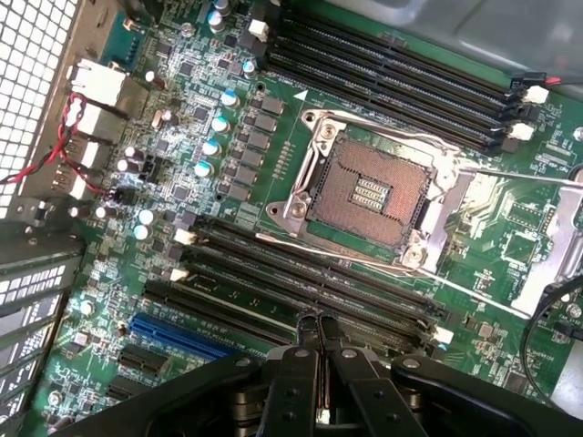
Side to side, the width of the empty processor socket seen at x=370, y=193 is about 5.8 centimeters.
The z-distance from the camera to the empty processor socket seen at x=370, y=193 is 20.2 centimeters.
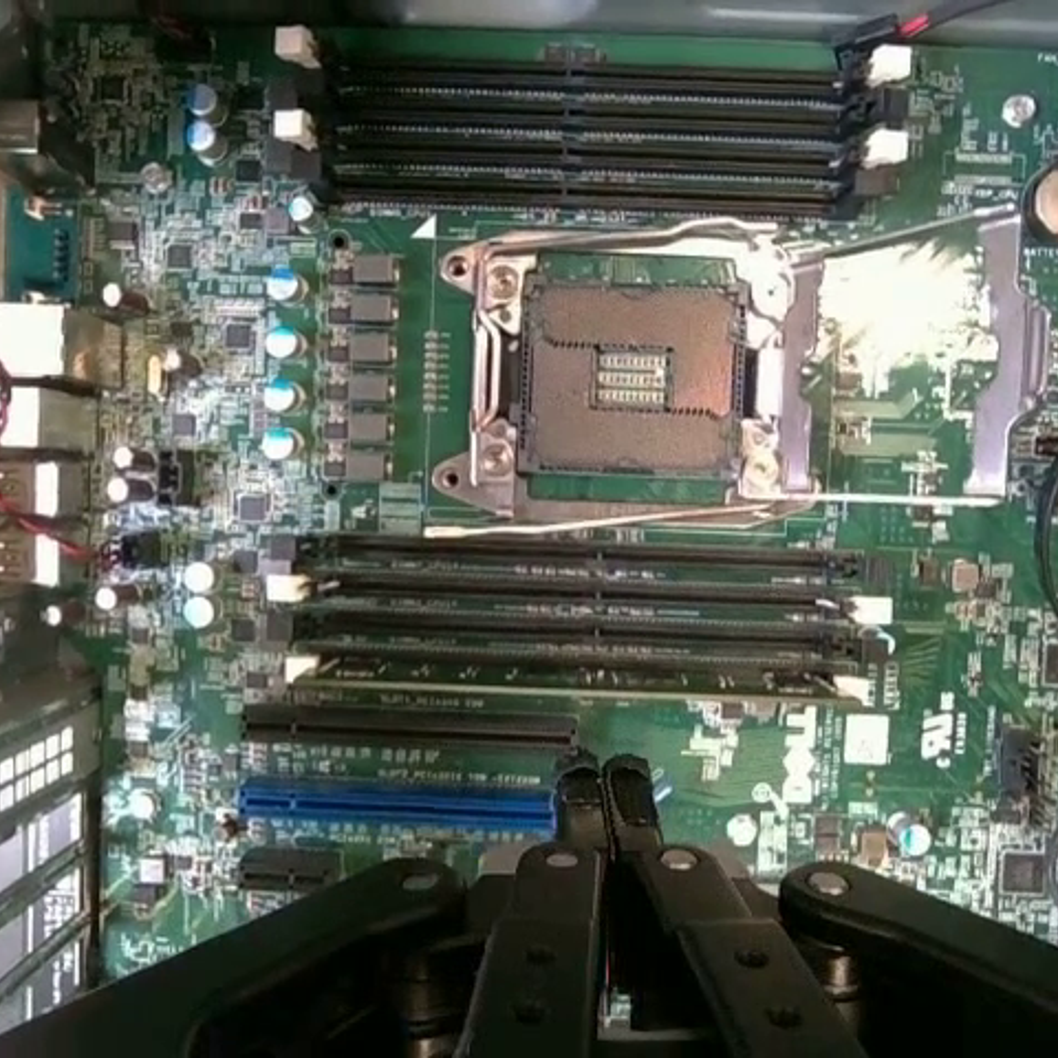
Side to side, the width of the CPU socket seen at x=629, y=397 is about 5.8 centimeters.
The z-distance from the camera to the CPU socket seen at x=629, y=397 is 22.8 centimeters.
